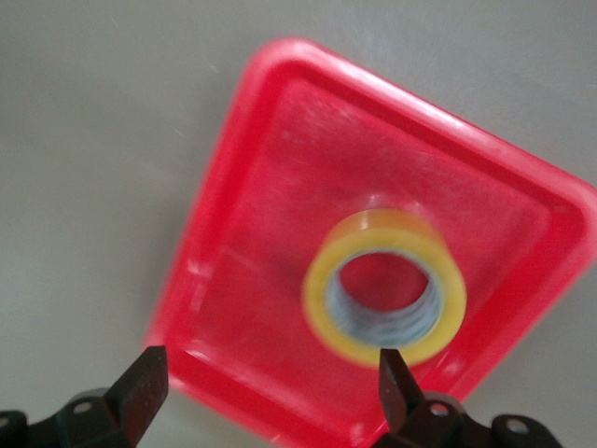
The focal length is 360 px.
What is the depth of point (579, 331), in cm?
29.1
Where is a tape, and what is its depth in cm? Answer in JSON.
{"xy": [326, 317], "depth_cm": 27.3}
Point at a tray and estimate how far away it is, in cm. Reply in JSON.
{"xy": [270, 187], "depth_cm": 30.2}
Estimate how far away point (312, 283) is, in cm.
26.7
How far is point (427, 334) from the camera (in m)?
0.26
